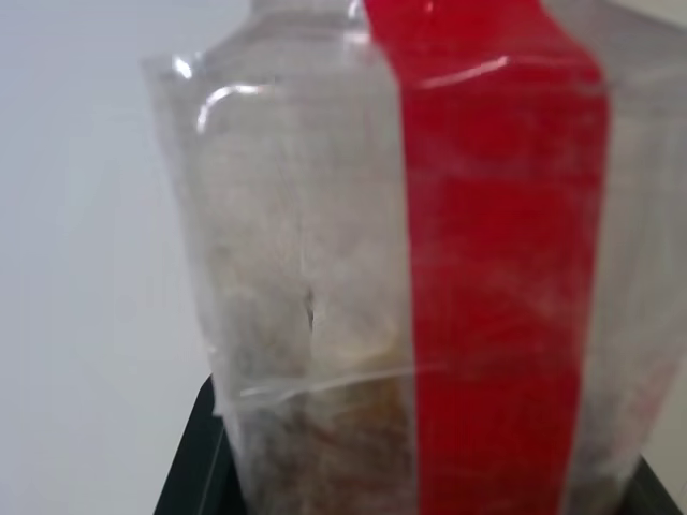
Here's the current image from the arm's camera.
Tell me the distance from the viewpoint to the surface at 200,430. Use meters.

The surface at 200,430 is at a depth of 0.066 meters.

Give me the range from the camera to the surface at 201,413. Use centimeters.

The camera is separated from the surface at 201,413 by 6.9 centimeters.

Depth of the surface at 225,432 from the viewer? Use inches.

From the lens, the surface at 225,432 is about 2.7 inches away.

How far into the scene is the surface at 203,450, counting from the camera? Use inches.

The camera is separated from the surface at 203,450 by 2.5 inches.

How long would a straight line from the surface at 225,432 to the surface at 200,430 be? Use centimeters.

Taking depth into account, the surface at 225,432 and the surface at 200,430 are 0.5 centimeters apart.

